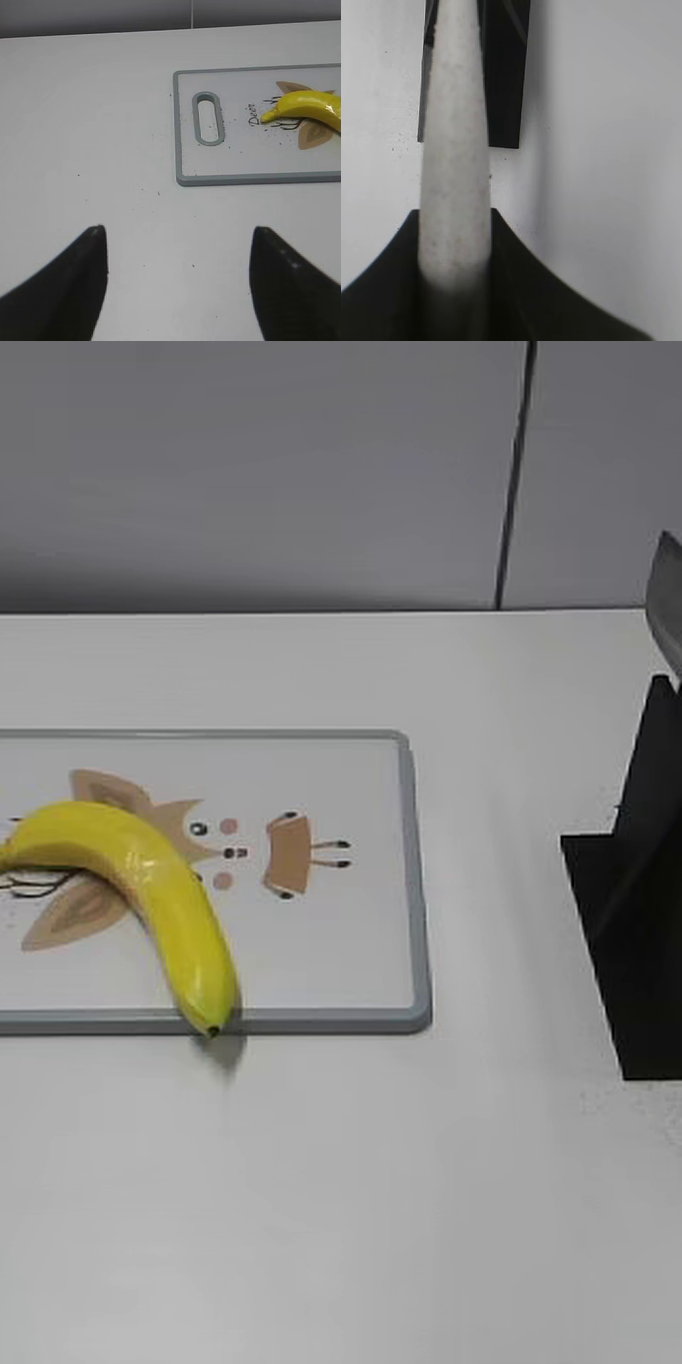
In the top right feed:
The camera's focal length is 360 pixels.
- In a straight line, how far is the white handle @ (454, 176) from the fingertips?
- 4.4 centimeters.
